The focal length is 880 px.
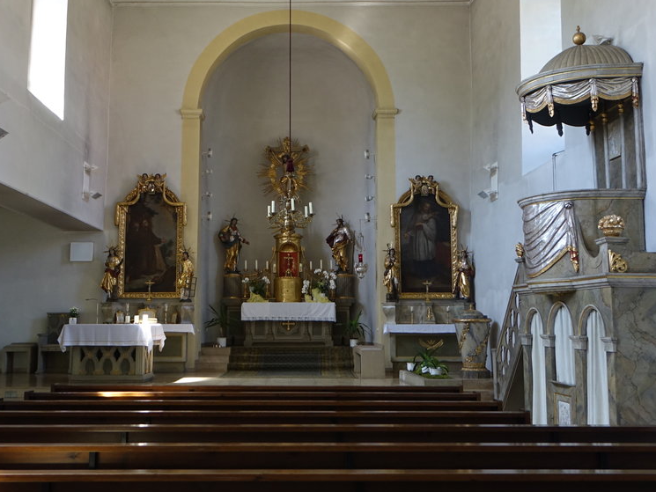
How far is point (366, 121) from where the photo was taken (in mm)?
17486

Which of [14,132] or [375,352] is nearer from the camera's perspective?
[14,132]

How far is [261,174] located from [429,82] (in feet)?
13.4

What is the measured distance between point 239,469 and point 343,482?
26.3 inches

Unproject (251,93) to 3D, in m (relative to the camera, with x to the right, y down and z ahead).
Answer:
(-1.57, -3.12, 17.83)

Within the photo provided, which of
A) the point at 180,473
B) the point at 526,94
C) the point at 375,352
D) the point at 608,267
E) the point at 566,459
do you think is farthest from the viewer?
the point at 375,352

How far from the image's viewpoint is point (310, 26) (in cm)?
1545

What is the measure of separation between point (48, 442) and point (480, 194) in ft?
34.8

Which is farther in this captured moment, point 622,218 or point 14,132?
point 14,132

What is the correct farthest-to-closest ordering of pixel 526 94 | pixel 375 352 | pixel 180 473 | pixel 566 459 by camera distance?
pixel 375 352, pixel 526 94, pixel 566 459, pixel 180 473

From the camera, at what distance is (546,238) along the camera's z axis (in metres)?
8.44

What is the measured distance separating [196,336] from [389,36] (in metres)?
6.24

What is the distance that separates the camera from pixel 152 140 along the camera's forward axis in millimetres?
15187

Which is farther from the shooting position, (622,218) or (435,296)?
(435,296)

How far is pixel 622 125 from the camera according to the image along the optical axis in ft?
28.9

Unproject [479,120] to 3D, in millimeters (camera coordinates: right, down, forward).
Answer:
(2563, -2135, 14841)

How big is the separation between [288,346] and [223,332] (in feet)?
5.19

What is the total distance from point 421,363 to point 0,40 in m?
6.90

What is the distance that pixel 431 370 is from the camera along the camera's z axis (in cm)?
1159

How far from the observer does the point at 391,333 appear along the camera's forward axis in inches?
567

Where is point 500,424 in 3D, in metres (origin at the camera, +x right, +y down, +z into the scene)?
(1.10, 1.13, 5.69)

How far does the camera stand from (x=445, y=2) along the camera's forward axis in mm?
15554

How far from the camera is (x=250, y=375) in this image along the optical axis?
1353 cm
